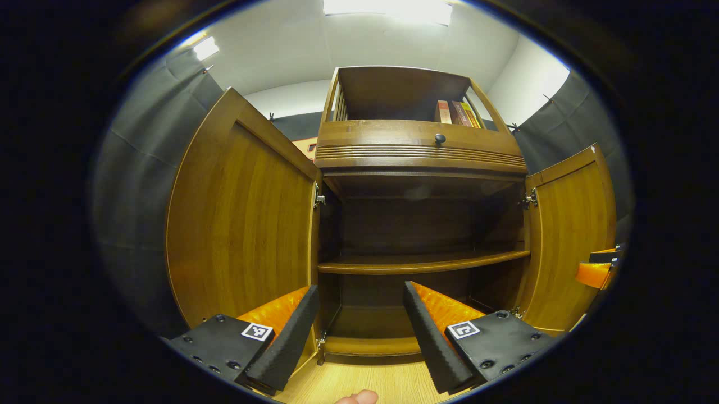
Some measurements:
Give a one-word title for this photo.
Cabinet
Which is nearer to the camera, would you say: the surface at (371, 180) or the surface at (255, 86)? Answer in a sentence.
Checking the surface at (371, 180) against the surface at (255, 86), the one with less depth is the surface at (371, 180).
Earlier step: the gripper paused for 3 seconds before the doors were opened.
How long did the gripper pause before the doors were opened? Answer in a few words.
3 seconds
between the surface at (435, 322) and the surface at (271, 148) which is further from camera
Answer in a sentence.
Comparing the surface at (435, 322) with the surface at (271, 148), the object at greater depth is the surface at (271, 148).
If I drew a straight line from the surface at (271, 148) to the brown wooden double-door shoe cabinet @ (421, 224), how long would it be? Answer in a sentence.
Taking depth into account, the surface at (271, 148) and the brown wooden double-door shoe cabinet @ (421, 224) are 0.594 meters apart.
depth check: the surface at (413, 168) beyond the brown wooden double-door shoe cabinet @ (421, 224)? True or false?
False.
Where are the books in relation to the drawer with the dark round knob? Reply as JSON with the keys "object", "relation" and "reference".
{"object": "books", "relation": "above", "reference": "drawer"}
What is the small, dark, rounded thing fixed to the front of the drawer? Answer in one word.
Knob
